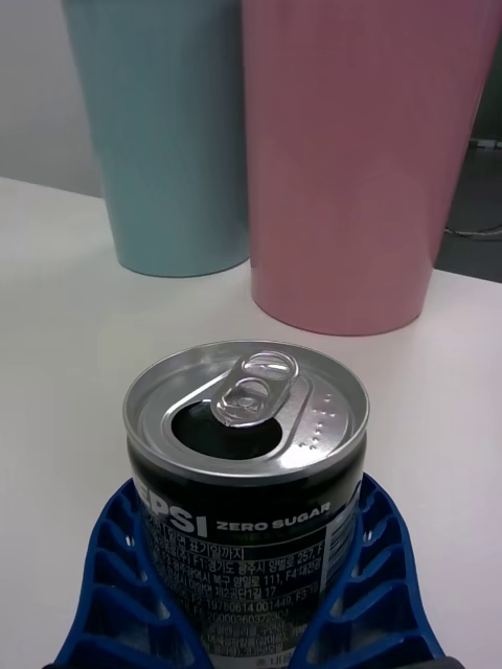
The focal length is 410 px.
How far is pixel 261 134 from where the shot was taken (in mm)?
261

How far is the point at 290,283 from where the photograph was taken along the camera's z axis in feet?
0.988

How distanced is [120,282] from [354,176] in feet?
0.784

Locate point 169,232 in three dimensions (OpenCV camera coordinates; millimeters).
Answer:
(-69, -95, 371)

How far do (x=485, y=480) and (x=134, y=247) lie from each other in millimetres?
333

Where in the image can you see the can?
(247, 461)

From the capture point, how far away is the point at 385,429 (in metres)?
0.229

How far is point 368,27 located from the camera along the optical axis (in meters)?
0.200

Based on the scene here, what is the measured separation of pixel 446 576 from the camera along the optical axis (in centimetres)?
16.3

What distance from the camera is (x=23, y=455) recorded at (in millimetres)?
217

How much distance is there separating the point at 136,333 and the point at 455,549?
24.3cm

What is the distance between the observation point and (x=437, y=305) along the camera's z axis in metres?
0.344

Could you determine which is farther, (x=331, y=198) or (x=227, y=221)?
(x=227, y=221)

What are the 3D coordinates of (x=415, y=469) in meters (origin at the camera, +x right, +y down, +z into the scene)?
(0.085, 0.067, 0.206)

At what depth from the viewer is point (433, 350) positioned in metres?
0.291

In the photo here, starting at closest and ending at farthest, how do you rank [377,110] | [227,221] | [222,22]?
[377,110], [222,22], [227,221]

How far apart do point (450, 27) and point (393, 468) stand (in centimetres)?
22.2

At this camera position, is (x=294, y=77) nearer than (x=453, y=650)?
No
